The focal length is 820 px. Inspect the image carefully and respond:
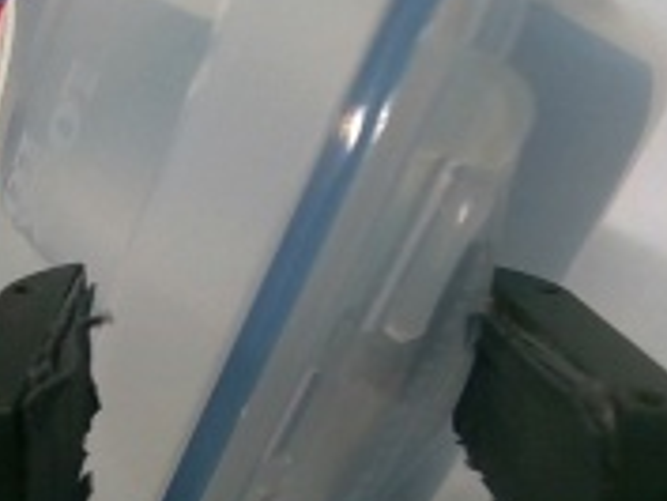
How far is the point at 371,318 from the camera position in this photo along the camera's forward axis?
84 millimetres

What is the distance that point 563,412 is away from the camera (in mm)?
75

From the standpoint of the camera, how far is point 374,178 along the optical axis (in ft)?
0.26

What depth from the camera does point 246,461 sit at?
0.08 metres

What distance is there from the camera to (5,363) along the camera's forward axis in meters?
0.07

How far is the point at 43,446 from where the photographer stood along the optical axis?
0.07m

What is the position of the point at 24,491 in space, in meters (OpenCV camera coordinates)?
(-0.026, 0.020, 0.065)

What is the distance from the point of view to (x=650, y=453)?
0.07 metres

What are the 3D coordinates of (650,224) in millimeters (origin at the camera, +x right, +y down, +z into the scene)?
(60, -5, 171)

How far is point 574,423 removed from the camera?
0.241ft

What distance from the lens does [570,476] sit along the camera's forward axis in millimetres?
74

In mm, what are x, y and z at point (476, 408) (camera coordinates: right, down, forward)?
(15, 17, 92)
